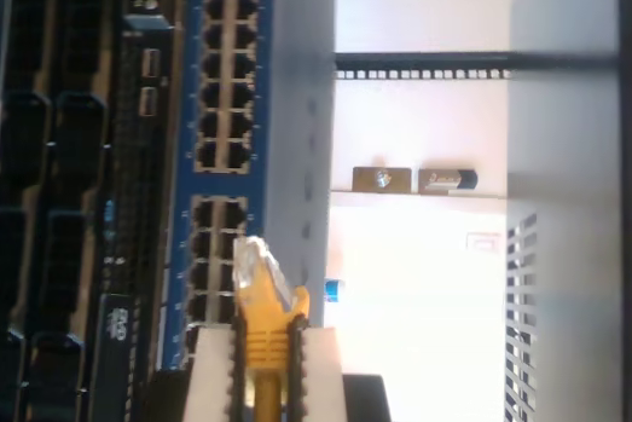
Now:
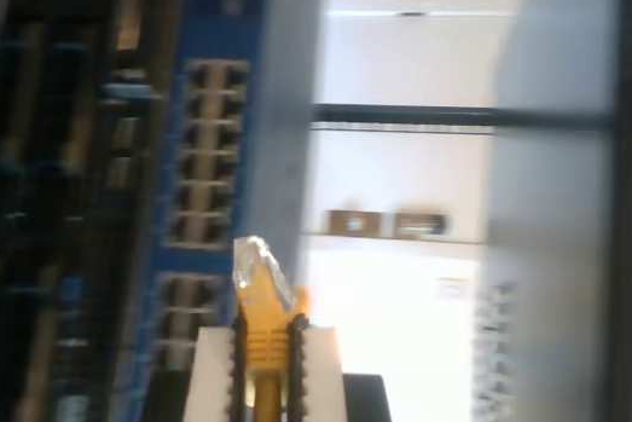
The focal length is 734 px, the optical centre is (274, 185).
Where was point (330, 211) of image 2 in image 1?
[357, 167]
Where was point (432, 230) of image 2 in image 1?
[458, 185]
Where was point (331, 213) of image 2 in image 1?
[358, 170]
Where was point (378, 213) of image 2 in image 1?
[405, 169]
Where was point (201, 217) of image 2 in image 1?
[227, 143]
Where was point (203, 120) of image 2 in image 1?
[221, 50]
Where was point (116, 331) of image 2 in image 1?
[151, 249]
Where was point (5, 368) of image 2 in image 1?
[51, 286]
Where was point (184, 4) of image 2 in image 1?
out of view
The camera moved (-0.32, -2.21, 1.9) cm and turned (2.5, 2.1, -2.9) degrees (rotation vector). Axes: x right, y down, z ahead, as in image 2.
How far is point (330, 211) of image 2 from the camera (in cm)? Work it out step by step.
Same point in image 1: (357, 167)
Lens distortion: small
Corrected for the turn = (357, 167) rotated by (-2.5, -2.1, 2.9) degrees = (330, 203)
Parallax in y = 203 − 211 = -8 px, too small to triangulate
Depth by eye ≈ 276.7 cm
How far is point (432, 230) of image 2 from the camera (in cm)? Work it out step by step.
Same point in image 1: (458, 185)
Lens distortion: small
Corrected for the turn = (458, 185) rotated by (-2.5, -2.1, 2.9) degrees = (429, 225)
Parallax in y = 225 − 230 = -5 px, too small to triangulate
Depth by eye ≈ 268.4 cm
